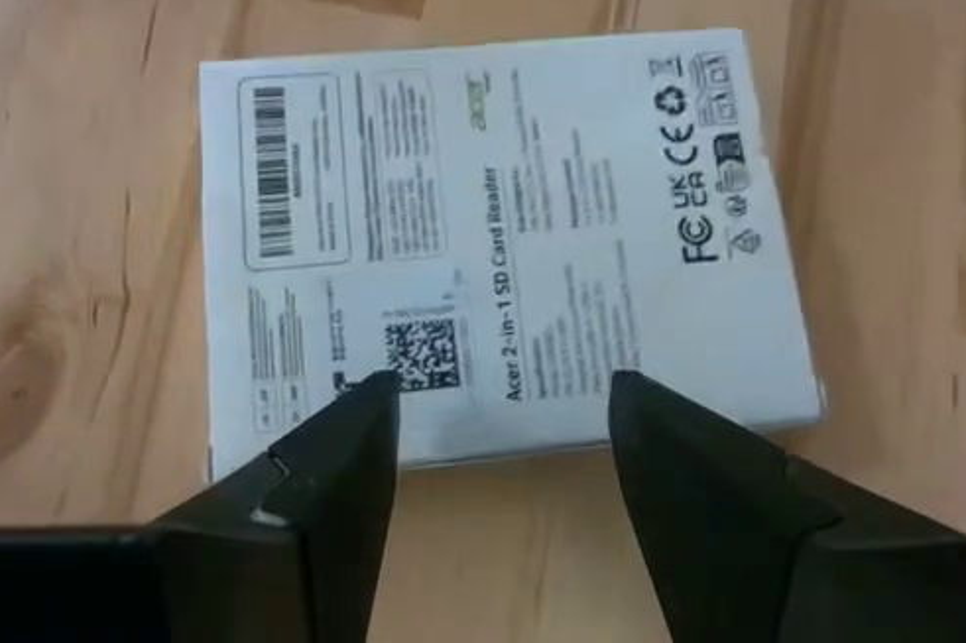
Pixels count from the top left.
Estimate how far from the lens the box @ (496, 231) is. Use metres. 0.12
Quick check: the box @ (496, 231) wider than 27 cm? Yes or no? no
